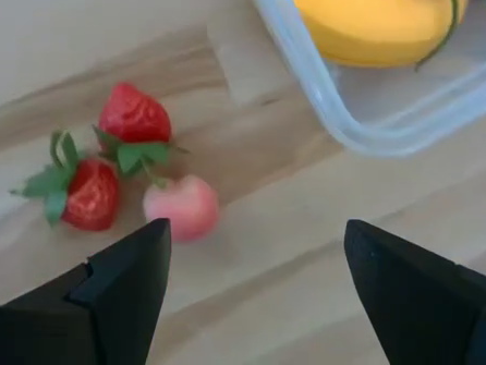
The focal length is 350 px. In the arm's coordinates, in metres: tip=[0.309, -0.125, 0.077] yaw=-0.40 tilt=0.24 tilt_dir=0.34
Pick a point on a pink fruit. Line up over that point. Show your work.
Pink fruit: at (182, 206)
Spot straight below the gripper: (221, 182)
Offset right in the image ~ -0.021 m
Offset up in the image ~ -0.004 m
Image right, in the arm's axes = (cos(yaw), sin(yaw)) = (cos(-0.40), sin(-0.40)) = (0.921, -0.389)
Image up, in the arm's axes = (-sin(yaw), cos(yaw)) = (0.389, 0.921)
Move = offset right * image right + offset up * image up = -0.021 * (0.921, -0.389) + (-0.004) * (0.389, 0.921) = (-0.021, 0.004) m
Target = tip + move = (0.309, -0.125) + (-0.021, 0.004) = (0.288, -0.121) m
Distance to move = sqrt((-0.021)**2 + 0.004**2) = 0.021 m
Lined up before the move (within 0.02 m)? 0.021 >= 0.02, so no
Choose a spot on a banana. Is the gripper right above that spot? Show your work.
Banana: at (372, 17)
Spot straight below the gripper: (221, 182)
Offset right in the image ~ 0.065 m
Offset up in the image ~ 0.078 m
Image right, in the arm's axes = (cos(yaw), sin(yaw)) = (cos(-0.40), sin(-0.40)) = (0.921, -0.389)
Image up, in the arm's axes = (-sin(yaw), cos(yaw)) = (0.389, 0.921)
Move = offset right * image right + offset up * image up = 0.065 * (0.921, -0.389) + 0.078 * (0.389, 0.921) = (0.090, 0.047) m
Target = tip + move = (0.309, -0.125) + (0.090, 0.047) = (0.399, -0.078) m
Distance to move = sqrt(0.090**2 + 0.047**2) = 0.102 m
Lined up (within 0.02 m)? 0.102 >= 0.02, so no
